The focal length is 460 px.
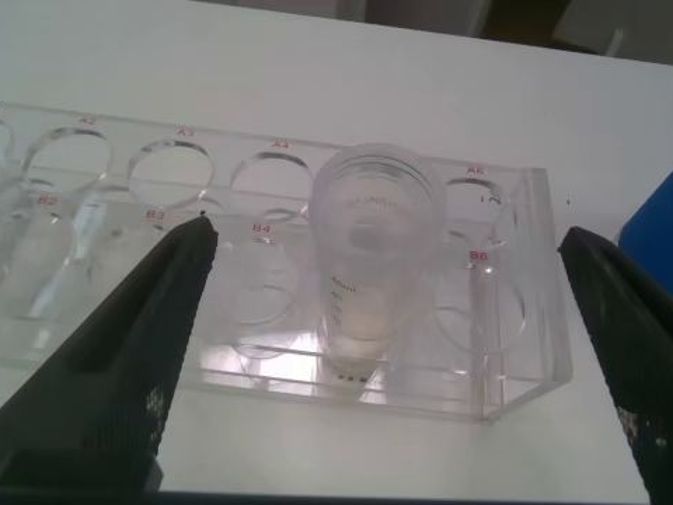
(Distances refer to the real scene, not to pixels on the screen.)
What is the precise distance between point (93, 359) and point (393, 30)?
0.292 meters

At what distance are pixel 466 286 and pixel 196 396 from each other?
0.393ft

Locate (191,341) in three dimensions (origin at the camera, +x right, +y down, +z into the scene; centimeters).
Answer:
(-6.3, 3.9, 20.0)

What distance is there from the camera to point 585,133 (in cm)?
27.3

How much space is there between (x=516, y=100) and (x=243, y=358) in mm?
225

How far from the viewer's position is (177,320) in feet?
0.325

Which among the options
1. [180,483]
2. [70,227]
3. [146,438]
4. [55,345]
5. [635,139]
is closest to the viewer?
[146,438]

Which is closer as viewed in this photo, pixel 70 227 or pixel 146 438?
pixel 146 438

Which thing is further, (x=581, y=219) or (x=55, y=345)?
(x=581, y=219)

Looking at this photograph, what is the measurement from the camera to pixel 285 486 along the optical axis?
0.179 m

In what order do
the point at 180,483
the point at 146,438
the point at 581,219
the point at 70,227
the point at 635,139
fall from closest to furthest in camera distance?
the point at 146,438, the point at 70,227, the point at 180,483, the point at 581,219, the point at 635,139

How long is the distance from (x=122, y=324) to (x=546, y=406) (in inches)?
7.19

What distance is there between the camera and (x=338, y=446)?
0.611 feet

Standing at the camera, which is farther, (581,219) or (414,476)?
(581,219)

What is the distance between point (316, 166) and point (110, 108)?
0.163 m

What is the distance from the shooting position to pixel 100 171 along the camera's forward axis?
16.5 cm

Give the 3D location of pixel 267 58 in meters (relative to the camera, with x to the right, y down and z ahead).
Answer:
(-0.043, -0.122, 0.287)

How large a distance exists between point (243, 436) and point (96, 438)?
127 millimetres

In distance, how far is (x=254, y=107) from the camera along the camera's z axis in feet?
0.882

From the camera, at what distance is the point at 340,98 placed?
275 millimetres

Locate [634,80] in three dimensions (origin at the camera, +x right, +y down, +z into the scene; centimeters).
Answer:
(19.9, -11.5, 29.7)

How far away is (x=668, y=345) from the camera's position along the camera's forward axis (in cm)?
8.1

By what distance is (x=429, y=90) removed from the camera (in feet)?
0.927
